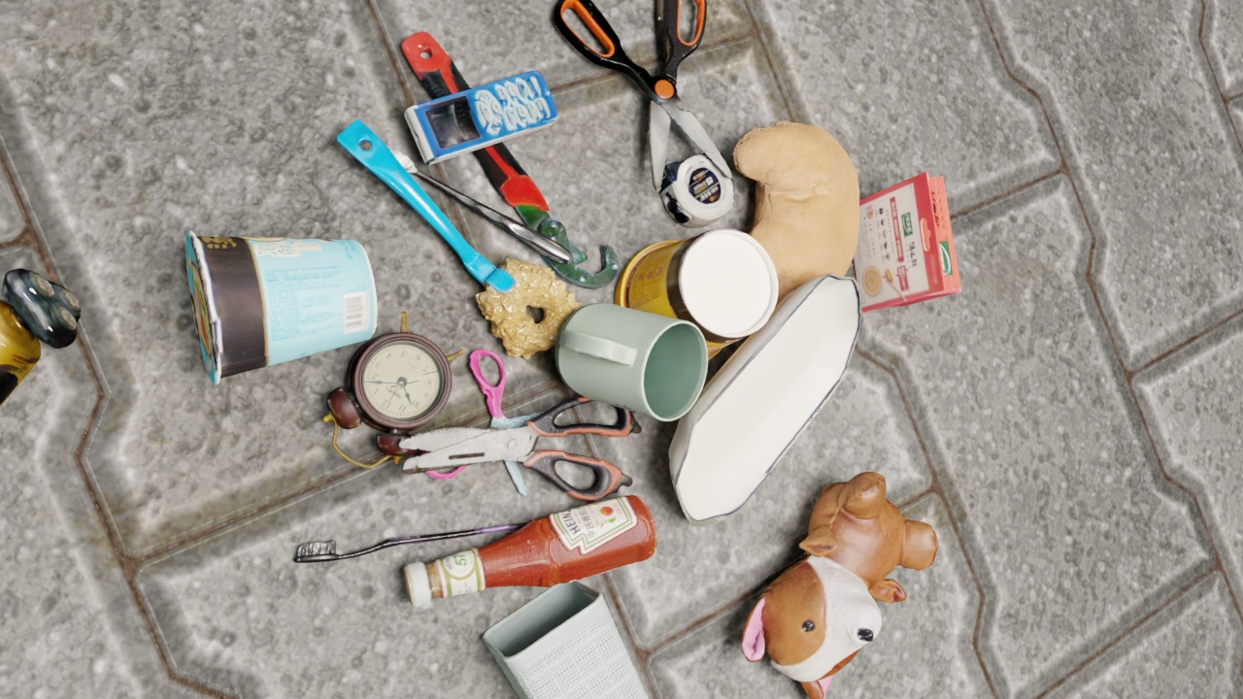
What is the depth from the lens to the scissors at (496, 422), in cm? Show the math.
Edge pixels: (477, 349), (451, 477)
Physical span across the line of sight ≈ 11.1 cm
Span in the image = √((477 - 451)² + (477 - 349)²) = 131 px
Focal length ≈ 890 px
Distance = focal length × physical span / span in the image = 890 × 11.1 / 131 = 75.4 cm
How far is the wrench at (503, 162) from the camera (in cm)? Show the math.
Edge pixels: (401, 42), (607, 285)
Physical span across the line of sight ≈ 28.0 cm
Span in the image = √((607 - 401)² + (285 - 42)²) = 319 px
Distance = focal length × physical span / span in the image = 890 × 28.0 / 319 = 78.1 cm
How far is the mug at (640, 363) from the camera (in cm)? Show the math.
Edge pixels: (555, 343), (705, 380)
Physical span across the line of sight ≈ 12.6 cm
Span in the image = √((705 - 555)² + (380 - 343)²) = 154 px
Distance = focal length × physical span / span in the image = 890 × 12.6 / 154 = 72.8 cm
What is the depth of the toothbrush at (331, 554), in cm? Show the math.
Edge pixels: (295, 549), (518, 528)
Physical span across the line of sight ≈ 18.1 cm
Span in the image = √((518 - 295)² + (549 - 528)²) = 224 px
Distance = focal length × physical span / span in the image = 890 × 18.1 / 224 = 71.9 cm
